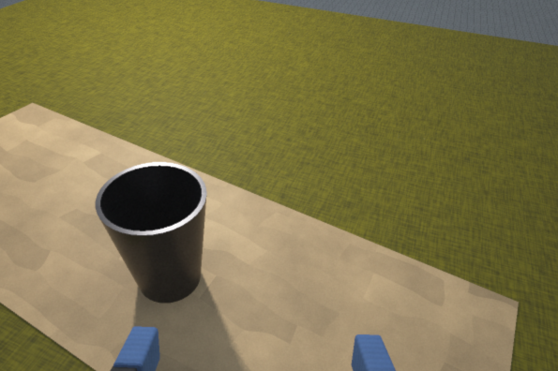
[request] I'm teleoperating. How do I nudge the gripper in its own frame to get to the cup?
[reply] 7.7 centimeters to the left / 1.0 centimeters up / 14.0 centimeters forward.
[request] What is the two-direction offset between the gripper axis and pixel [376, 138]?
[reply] 13.3 centimeters to the right / 3.2 centimeters up.
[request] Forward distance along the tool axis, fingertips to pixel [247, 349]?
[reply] 8.6 centimeters.
